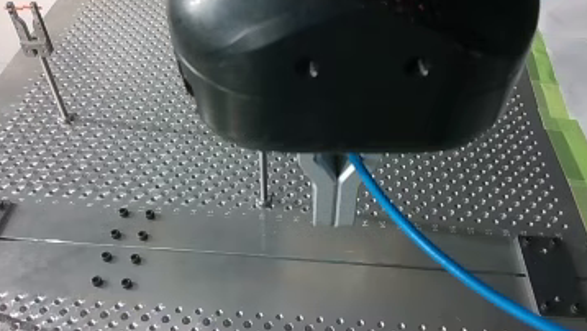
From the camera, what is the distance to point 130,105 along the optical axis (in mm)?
703

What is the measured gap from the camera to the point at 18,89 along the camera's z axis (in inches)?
28.40

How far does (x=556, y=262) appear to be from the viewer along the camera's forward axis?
544mm

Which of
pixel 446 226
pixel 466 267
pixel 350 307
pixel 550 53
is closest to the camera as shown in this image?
pixel 350 307

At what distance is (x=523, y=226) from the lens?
578 millimetres

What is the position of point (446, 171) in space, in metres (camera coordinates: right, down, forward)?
(0.195, 0.007, 0.635)

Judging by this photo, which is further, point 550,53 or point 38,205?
point 550,53

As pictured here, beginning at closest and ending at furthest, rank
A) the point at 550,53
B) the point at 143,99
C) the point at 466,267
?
the point at 466,267 < the point at 143,99 < the point at 550,53

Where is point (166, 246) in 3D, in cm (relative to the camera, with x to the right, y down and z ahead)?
(-13.9, 8.9, 54.4)

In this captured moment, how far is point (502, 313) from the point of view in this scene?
50.0 cm

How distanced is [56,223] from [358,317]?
13.71 inches

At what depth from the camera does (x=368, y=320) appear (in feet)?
1.613

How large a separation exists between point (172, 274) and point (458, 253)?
12.23 inches

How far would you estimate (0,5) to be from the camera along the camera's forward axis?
5.509 ft

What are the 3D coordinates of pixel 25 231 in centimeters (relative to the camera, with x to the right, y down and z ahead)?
(-29.6, 7.3, 55.1)

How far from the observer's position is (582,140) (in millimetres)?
690

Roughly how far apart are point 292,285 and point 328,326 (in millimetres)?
58

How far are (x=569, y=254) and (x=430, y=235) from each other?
15.5 centimetres

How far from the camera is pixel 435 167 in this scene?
637mm

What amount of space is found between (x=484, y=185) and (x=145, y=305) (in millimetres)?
421

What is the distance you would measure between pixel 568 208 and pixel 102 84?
646 mm

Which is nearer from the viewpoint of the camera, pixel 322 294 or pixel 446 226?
pixel 322 294

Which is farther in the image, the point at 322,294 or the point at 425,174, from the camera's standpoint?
the point at 425,174
